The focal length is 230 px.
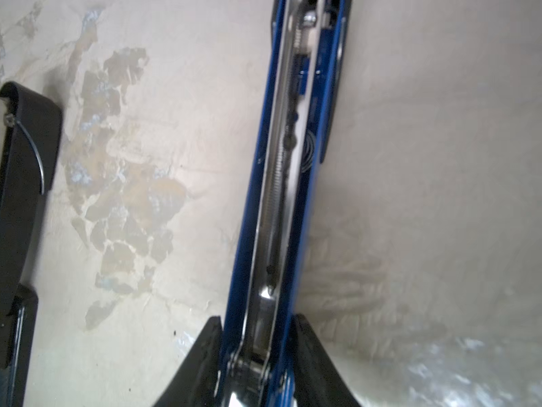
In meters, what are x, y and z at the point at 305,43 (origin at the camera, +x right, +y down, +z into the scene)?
(0.014, -0.062, 0.094)

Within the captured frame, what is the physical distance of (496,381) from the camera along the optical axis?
0.287 ft

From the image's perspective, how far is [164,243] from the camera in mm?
130

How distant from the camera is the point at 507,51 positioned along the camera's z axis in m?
0.087

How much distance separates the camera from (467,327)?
9.0cm

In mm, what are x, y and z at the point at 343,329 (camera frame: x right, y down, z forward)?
(31, 51, 102)

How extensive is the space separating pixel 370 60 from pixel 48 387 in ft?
0.933

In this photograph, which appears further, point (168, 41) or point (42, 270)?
point (42, 270)

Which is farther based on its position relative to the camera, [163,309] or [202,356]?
[163,309]

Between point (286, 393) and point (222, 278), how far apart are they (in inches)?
2.11

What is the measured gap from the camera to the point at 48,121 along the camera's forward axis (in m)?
0.150

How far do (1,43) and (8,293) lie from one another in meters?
0.200

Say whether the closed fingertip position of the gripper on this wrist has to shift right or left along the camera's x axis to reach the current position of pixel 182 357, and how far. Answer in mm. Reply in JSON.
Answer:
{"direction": "left", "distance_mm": 43}

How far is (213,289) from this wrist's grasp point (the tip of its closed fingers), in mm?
36

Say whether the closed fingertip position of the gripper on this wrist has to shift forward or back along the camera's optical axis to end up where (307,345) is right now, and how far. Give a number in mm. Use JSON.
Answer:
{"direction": "back", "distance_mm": 18}

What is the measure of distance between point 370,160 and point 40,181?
215 millimetres

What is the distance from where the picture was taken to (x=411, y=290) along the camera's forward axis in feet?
0.313

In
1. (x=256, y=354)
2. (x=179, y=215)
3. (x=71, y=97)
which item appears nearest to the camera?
(x=256, y=354)

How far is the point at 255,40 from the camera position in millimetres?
115

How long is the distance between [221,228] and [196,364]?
62mm

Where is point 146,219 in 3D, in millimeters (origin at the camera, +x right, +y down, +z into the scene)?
(-76, 9, 134)

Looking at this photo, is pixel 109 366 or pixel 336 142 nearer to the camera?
pixel 336 142

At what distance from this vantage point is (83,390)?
14.9 cm

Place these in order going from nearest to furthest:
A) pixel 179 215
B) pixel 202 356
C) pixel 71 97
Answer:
1. pixel 202 356
2. pixel 179 215
3. pixel 71 97

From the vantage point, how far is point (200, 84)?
0.124 m

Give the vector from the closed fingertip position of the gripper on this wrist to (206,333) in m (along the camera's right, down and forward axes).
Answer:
(-0.016, -0.006, -0.014)

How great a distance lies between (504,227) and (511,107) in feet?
0.132
